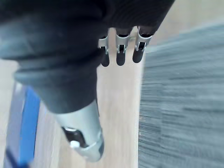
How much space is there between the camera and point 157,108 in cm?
55.2

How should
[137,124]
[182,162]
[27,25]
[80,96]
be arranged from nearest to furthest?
1. [27,25]
2. [80,96]
3. [182,162]
4. [137,124]

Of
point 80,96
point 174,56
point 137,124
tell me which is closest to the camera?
point 80,96

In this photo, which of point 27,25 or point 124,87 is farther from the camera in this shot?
point 124,87

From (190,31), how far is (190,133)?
0.456m

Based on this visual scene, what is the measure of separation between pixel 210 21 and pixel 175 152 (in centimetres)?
58.0

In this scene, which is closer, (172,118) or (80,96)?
(80,96)

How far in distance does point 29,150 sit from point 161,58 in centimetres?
68.2

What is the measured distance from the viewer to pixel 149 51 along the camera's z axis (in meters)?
0.623

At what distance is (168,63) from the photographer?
541mm

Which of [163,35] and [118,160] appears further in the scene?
[118,160]

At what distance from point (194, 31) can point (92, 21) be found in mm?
627

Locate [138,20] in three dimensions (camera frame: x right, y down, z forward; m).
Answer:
(0.018, -0.042, 0.065)

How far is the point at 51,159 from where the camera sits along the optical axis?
0.864 feet

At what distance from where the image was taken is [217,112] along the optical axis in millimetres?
398

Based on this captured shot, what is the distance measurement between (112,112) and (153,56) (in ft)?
1.348

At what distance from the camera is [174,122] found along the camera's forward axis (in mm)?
491

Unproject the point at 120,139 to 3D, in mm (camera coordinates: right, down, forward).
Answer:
(67, 295, 608)

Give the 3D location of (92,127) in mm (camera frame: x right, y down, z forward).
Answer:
(-11, 26, 68)

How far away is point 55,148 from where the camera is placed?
269 millimetres

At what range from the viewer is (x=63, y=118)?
64 millimetres

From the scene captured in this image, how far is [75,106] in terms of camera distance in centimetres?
6.2

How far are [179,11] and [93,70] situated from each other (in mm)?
488
